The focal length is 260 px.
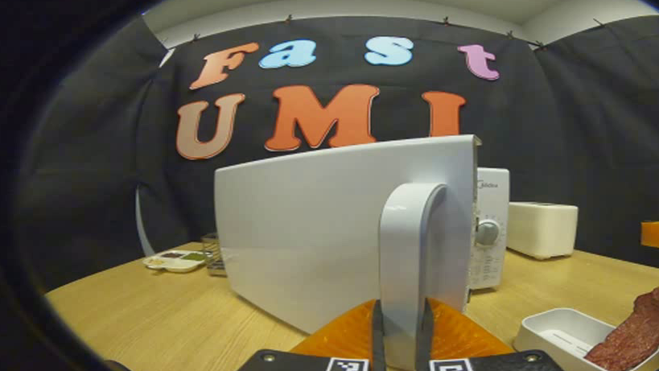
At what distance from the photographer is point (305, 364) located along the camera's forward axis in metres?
0.069

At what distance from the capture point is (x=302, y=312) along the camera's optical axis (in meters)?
0.227

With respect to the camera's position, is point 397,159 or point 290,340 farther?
point 290,340

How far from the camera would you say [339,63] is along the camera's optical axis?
883mm

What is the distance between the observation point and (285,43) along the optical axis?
944 millimetres

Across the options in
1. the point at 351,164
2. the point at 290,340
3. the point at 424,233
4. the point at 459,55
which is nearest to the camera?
the point at 424,233

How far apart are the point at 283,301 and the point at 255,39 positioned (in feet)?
3.902

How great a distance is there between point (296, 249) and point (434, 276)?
0.125m

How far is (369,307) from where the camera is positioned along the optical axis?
0.414 ft

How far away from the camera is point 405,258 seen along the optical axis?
113 millimetres

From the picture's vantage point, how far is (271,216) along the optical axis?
24.6 centimetres

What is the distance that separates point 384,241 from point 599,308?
0.342 metres

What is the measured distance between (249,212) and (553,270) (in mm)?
519

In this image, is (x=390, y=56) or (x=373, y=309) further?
(x=390, y=56)

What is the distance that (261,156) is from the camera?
89.3 centimetres

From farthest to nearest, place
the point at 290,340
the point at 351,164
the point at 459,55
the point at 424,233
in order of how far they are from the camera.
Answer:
the point at 459,55, the point at 290,340, the point at 351,164, the point at 424,233

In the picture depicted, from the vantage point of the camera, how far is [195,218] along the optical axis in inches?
37.35

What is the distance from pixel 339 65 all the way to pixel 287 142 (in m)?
0.379

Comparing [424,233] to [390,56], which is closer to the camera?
[424,233]

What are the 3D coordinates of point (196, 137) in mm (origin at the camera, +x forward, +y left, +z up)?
(935, 551, 226)

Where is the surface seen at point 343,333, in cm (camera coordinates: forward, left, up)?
(9.8, -0.2, -7.5)

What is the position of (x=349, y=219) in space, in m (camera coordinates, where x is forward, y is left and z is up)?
(0.173, -0.013, -0.026)

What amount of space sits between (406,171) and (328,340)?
11.1cm
